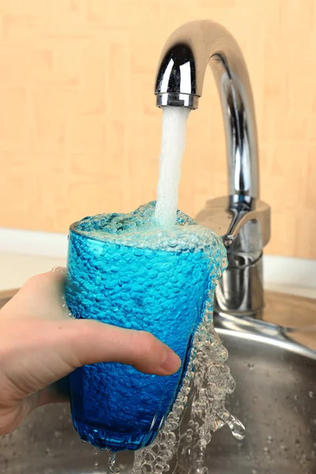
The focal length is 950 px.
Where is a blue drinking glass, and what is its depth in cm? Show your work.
Position in the image: (134, 302)
Endpoints: (113, 449), (153, 203)
Size in pixels = √((153 - 113)² + (449 - 203)²) = 249 px
Physical size ≈ 13.9 cm
Depth = focal length × physical size / size in pixels = 950 × 13.9 / 249 = 53.0 cm
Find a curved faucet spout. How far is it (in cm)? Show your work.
Position in the image: (240, 152)
Endpoints: (197, 22), (257, 316)
Size in pixels = √((257 - 197)² + (316 - 22)²) = 300 px
Physical size ≈ 22.8 cm
Depth = focal length × physical size / size in pixels = 950 × 22.8 / 300 = 72.2 cm
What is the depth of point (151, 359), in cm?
50.5
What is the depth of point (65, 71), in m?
0.961
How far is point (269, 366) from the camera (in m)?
0.749
